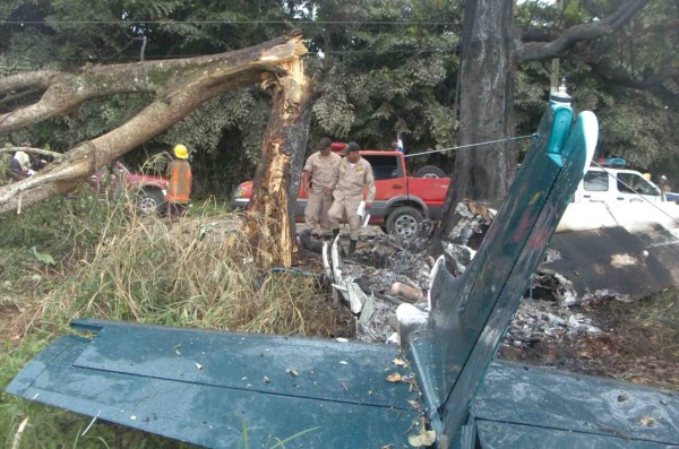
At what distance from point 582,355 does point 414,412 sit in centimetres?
319

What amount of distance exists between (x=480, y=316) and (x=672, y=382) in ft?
11.0

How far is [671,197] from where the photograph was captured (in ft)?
55.6

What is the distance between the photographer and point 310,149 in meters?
18.1

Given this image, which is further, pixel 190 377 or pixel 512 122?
pixel 512 122

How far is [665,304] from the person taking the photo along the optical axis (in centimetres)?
575

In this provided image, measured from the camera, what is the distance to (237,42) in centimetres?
1806

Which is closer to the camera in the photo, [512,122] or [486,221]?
[486,221]

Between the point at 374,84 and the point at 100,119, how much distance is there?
24.1 ft

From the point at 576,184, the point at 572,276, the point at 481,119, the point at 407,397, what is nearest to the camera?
the point at 576,184

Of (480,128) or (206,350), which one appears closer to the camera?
(206,350)

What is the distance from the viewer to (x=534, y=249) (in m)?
1.58

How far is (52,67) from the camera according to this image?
17.1 meters

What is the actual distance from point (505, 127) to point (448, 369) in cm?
678

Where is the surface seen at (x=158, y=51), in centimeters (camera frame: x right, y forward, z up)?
(-539, 1908, 517)

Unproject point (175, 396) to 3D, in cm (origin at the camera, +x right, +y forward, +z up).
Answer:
(-54, 212, -57)

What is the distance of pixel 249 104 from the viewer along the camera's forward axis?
16953mm

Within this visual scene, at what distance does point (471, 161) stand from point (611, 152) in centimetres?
1275

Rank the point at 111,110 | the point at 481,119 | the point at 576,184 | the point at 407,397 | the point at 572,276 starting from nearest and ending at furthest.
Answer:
the point at 576,184 → the point at 407,397 → the point at 572,276 → the point at 481,119 → the point at 111,110

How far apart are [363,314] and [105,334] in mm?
2569

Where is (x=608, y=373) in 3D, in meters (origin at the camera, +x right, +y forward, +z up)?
(1.92, 4.55, -1.07)

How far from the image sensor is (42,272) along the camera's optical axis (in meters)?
5.52

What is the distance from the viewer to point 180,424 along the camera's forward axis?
6.42ft
